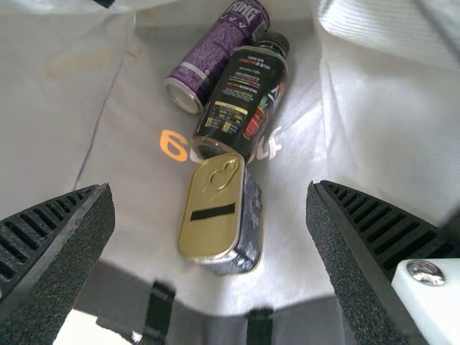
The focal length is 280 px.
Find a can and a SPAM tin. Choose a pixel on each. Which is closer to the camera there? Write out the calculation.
Can: pixel (215, 62), depth ≈ 32.0 cm
SPAM tin: pixel (210, 215), depth ≈ 25.0 cm
Compare the depths: 25.0 < 32.0
Closer to the camera: SPAM tin
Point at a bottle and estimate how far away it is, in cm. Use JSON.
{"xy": [237, 100], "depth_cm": 28.2}
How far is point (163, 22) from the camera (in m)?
0.398
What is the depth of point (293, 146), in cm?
32.3
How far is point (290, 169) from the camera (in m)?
0.312
